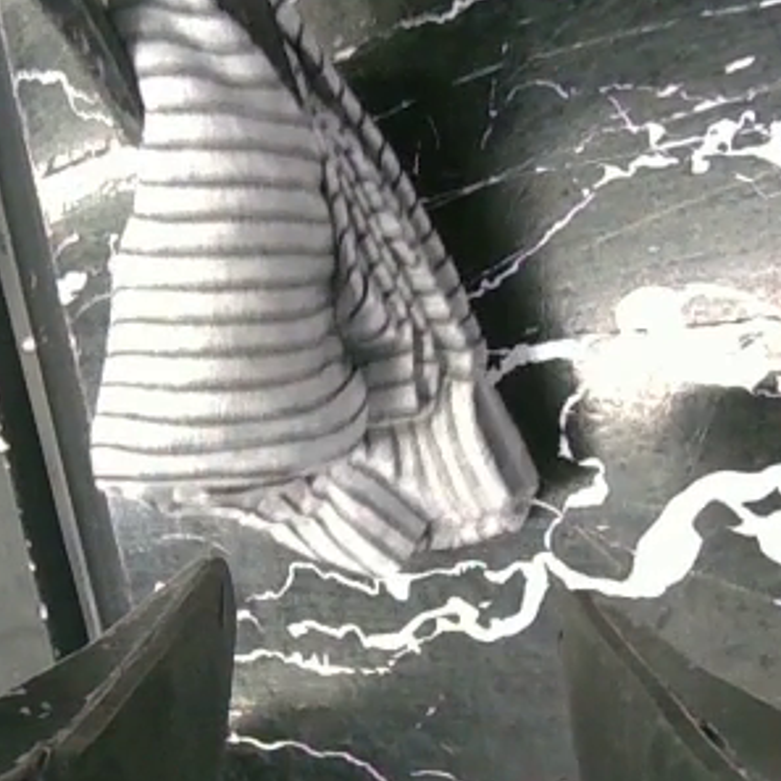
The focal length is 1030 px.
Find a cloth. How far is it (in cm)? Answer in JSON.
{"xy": [298, 387], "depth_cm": 19.1}
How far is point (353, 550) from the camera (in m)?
0.221
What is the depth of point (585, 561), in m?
0.228
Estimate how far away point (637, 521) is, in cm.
21.9
